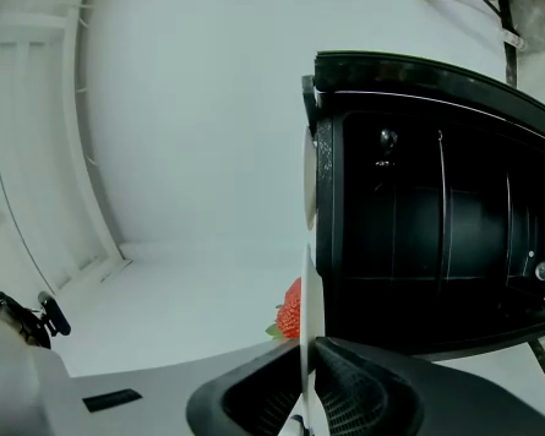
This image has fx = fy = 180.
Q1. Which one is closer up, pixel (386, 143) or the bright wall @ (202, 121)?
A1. pixel (386, 143)

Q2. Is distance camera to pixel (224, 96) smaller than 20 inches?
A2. no

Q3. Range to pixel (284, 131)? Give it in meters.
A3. 0.798 meters

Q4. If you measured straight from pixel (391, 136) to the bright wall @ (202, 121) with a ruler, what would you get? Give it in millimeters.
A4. 891 millimeters

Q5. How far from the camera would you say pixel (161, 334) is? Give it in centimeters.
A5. 73.1 centimeters

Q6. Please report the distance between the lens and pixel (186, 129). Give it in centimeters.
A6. 91.0 centimeters

